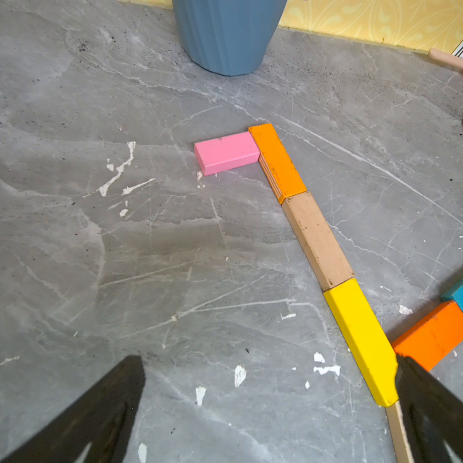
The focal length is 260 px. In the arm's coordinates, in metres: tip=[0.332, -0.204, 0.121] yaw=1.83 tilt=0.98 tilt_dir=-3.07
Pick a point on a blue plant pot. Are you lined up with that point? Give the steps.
Blue plant pot: pixel (229, 36)
Spot straight below the gripper: (225, 369)
Offset right in the picture ≈ -0.022 m
Offset up in the picture ≈ 0.287 m
Picture right, in the arm's axes = (cos(yaw), sin(yaw)) = (cos(1.83), sin(1.83)) = (-0.256, 0.967)
Picture up, in the arm's axes = (-sin(yaw), cos(yaw)) = (-0.967, -0.256)
Move = offset right × picture right + offset up × picture up = -0.022 × (-0.256, 0.967) + 0.287 × (-0.967, -0.256) = (-0.272, -0.095) m
Target = tip + move = (0.332, -0.204) + (-0.272, -0.095) = (0.060, -0.299) m
Distance to move = √((-0.272)² + (-0.095)²) = 0.288 m
Lined up (within 0.02 m)? 0.288 ≥ 0.02, so no
